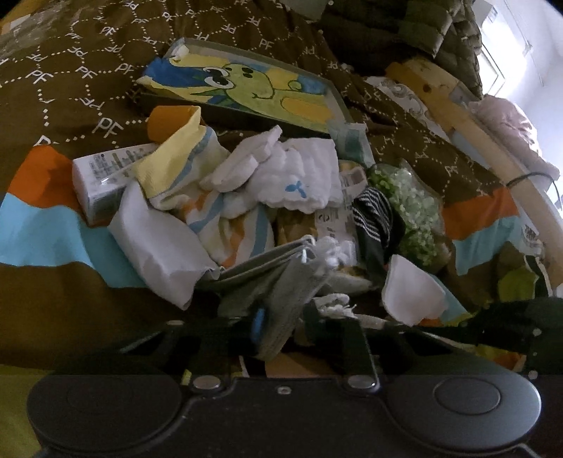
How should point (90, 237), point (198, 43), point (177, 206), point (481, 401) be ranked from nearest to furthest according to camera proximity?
1. point (481, 401)
2. point (90, 237)
3. point (177, 206)
4. point (198, 43)

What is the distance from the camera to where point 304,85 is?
0.513 m

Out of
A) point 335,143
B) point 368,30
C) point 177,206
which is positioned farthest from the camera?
point 368,30

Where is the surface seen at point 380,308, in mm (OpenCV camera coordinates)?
(93, 64, 240)

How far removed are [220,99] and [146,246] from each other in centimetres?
30.8

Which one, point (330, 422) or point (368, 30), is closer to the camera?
point (330, 422)

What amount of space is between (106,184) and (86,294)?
98 millimetres

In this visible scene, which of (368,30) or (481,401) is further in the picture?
(368,30)

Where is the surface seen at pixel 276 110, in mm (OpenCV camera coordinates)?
(-14, -223, 405)

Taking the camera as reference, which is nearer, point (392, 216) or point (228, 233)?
point (228, 233)

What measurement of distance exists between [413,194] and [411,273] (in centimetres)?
13.8

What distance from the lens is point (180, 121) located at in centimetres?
22.3

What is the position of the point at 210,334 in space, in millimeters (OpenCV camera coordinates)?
(-26, 32, 86)

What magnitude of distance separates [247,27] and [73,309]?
64.3 centimetres

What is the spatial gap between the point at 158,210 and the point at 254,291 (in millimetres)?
117

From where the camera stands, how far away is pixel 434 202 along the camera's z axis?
346 millimetres

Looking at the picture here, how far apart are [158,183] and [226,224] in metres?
0.074

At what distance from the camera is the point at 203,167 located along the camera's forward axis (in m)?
0.246

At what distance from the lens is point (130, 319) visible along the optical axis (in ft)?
0.469

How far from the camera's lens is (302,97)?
19.19 inches

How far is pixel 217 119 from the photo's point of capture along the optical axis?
0.324 metres

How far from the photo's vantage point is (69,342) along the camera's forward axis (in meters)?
0.107

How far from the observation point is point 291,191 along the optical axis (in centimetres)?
22.8
